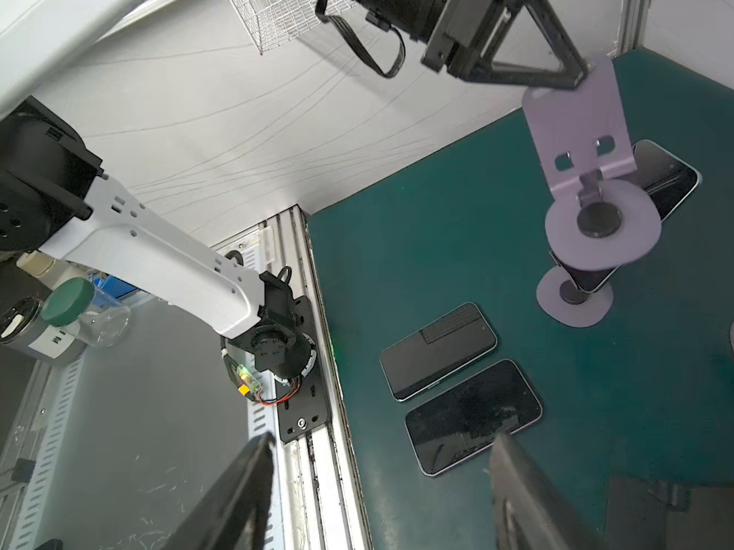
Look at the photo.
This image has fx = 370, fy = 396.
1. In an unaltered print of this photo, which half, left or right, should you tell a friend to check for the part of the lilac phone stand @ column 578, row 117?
right
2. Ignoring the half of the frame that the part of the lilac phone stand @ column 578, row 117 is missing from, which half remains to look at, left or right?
right
